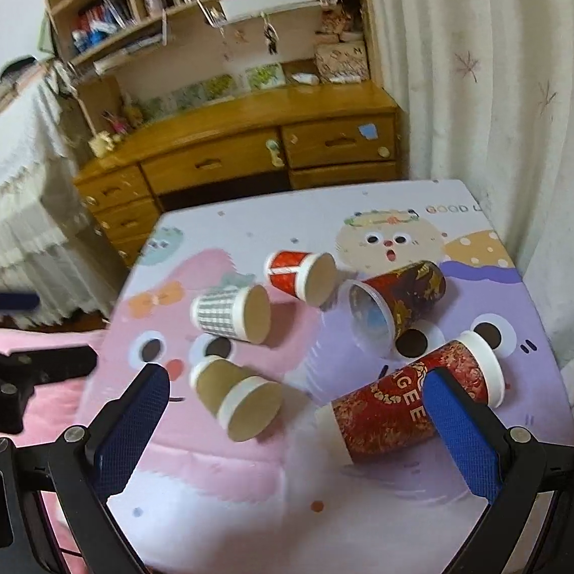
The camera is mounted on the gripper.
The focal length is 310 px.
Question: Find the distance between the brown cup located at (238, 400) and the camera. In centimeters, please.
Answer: 29.2 cm.

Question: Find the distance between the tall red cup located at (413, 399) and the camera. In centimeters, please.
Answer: 25.2 cm.

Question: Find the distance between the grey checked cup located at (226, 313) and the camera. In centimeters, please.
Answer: 38.1 cm.

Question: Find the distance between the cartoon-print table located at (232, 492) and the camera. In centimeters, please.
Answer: 28.5 cm.

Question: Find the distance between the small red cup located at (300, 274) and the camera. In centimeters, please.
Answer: 40.0 cm.

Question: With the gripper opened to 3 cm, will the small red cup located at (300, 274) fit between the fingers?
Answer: No.

